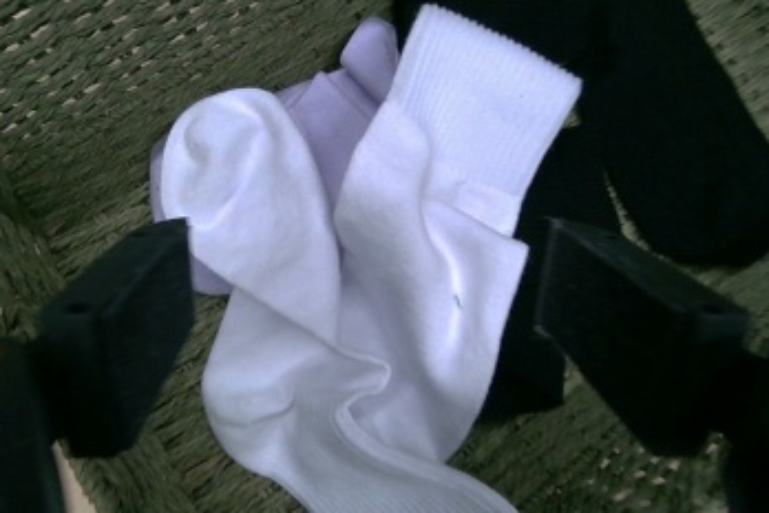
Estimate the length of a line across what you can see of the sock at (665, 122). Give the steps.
True span ≈ 12.8 cm
Edges: (612, 30), (747, 261)
Span in the image = √((747 - 612)² + (261 - 30)²) = 268 px
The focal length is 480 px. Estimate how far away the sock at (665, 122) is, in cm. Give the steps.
Depth = focal length × true span / span in the image = 480 × 12.8 / 268 = 22.9 cm
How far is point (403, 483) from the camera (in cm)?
17.8
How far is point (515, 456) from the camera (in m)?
0.215
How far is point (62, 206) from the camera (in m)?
0.218
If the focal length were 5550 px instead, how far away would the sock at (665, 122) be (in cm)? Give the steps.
Depth = focal length × true span / span in the image = 5550 × 12.8 / 268 = 265.1 cm
